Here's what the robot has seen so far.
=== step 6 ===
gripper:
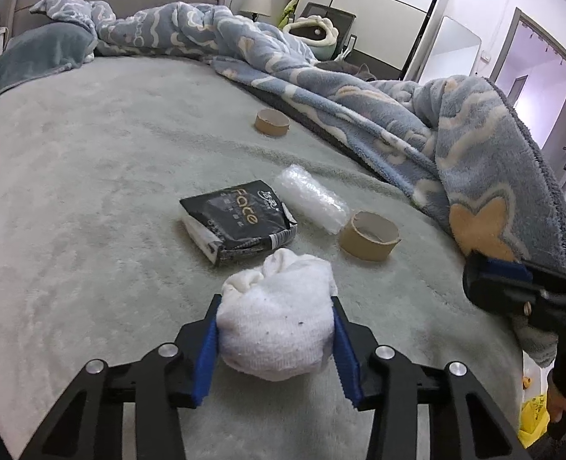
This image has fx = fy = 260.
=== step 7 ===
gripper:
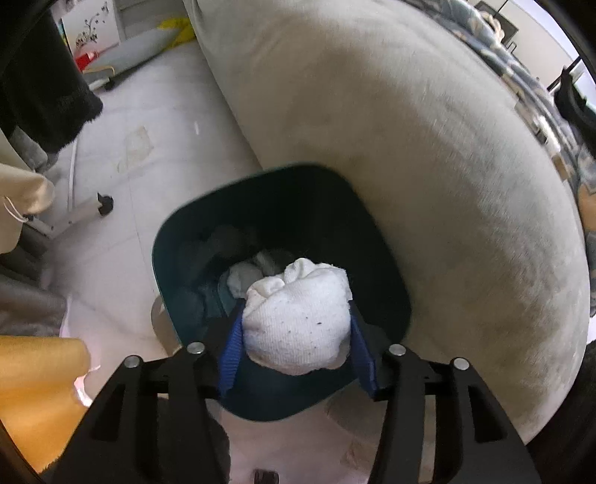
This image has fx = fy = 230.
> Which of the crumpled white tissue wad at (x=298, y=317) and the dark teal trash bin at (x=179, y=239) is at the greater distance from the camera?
The dark teal trash bin.
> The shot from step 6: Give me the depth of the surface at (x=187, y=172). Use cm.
22.1 cm.
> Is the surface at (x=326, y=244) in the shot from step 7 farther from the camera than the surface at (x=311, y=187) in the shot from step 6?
Yes.
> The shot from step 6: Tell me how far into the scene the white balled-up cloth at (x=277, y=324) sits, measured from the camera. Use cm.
9.5 cm.
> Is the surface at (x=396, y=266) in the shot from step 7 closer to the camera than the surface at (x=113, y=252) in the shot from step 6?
No.
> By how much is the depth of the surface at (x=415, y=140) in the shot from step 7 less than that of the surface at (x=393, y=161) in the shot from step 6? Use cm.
18.5 cm.
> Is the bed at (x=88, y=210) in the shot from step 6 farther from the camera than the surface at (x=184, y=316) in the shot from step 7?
No.
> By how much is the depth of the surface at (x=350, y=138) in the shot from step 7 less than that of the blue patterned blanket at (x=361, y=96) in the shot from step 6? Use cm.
17.0 cm.
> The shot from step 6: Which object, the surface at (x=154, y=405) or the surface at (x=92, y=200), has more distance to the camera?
The surface at (x=92, y=200).
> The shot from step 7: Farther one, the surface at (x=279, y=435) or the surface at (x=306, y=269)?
The surface at (x=279, y=435).
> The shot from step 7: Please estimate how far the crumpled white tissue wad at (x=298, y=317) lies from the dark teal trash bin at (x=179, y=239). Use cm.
18.4 cm.
